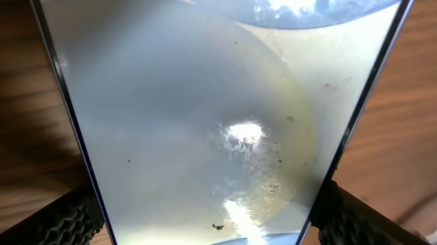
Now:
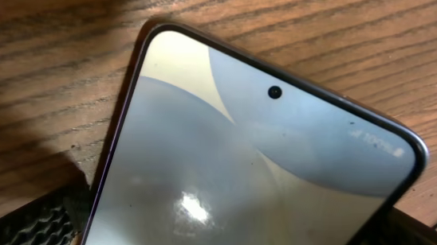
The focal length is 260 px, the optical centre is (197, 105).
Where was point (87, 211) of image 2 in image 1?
on the gripper
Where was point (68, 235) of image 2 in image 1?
on the gripper
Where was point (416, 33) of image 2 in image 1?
out of view
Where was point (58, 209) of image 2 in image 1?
on the gripper
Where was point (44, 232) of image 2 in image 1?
on the gripper
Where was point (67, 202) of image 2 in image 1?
on the gripper
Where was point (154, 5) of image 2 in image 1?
out of view
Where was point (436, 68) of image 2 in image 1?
out of view
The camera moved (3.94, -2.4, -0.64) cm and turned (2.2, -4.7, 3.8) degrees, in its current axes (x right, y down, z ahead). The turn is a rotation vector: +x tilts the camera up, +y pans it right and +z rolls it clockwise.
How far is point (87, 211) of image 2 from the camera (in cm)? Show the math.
In image 1: it moves with the camera, so can't triangulate
Depth by eye ≈ 9.6 cm
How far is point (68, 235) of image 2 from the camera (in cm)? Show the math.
In image 1: it moves with the camera, so can't triangulate
Depth by eye ≈ 8.4 cm
